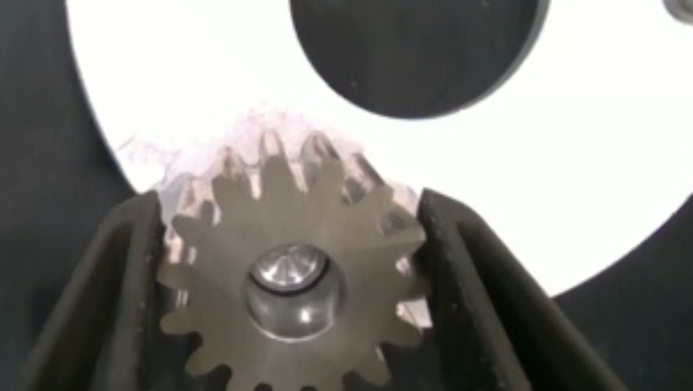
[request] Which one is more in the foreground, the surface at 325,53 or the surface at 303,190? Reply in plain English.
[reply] Pretty sure it's the surface at 303,190.
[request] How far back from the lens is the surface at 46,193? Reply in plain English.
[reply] Estimated at 155 millimeters.
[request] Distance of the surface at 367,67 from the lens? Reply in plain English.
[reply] Estimated at 158 millimeters.
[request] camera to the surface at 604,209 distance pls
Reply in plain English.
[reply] Maybe 162 millimeters.
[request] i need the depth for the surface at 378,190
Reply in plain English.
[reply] Around 111 millimeters.
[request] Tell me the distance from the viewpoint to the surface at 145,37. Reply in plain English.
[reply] Maybe 146 millimeters.
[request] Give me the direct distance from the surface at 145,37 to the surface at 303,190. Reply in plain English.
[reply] Roughly 59 millimeters in a straight line.
